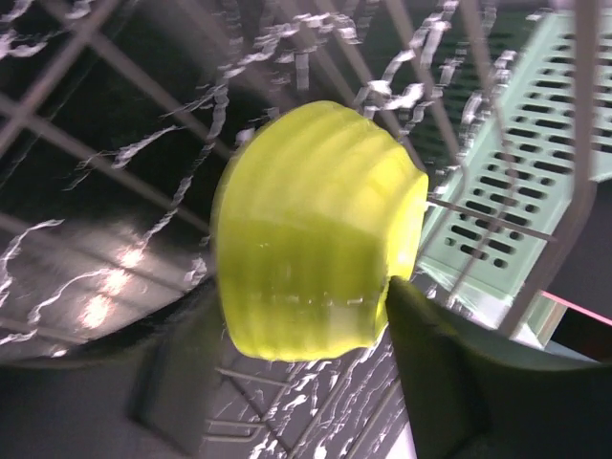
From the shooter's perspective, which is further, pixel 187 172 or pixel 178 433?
pixel 187 172

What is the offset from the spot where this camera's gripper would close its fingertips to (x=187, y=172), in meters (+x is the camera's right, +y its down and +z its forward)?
(-0.053, -0.047, 0.020)

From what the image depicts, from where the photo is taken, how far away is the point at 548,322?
447 mm

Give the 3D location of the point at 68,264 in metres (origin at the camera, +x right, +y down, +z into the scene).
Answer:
(-0.098, 0.012, 0.150)

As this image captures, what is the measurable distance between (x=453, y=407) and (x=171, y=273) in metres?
0.14

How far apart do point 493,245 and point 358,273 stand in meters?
0.20

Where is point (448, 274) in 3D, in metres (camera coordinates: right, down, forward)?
(0.114, 0.034, 0.308)

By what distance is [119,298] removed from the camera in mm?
170

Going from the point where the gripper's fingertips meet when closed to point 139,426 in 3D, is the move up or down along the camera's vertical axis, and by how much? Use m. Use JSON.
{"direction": "down", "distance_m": 0.017}

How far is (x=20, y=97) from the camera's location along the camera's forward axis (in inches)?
4.78

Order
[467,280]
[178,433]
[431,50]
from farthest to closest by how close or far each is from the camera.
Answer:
[467,280] → [431,50] → [178,433]

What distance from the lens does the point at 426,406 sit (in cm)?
9.7

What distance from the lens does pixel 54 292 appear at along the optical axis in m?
0.15

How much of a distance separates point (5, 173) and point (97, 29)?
5.9 centimetres

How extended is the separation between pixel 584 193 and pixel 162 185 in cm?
21.1

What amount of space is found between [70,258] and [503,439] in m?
0.16

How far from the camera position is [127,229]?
0.527ft

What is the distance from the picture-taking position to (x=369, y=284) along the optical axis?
0.13m

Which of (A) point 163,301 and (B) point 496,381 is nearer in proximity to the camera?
(B) point 496,381

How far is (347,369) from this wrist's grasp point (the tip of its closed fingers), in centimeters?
21.4

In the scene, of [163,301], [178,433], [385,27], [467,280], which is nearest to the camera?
[178,433]

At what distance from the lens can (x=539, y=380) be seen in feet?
0.16

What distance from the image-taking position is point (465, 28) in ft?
0.86

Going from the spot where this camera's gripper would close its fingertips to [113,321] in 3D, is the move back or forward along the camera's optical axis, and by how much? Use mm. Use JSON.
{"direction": "forward", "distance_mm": 23}

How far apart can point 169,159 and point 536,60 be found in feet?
1.08

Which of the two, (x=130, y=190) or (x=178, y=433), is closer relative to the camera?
(x=178, y=433)

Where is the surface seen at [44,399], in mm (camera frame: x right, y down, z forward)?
(-35, 22, 48)
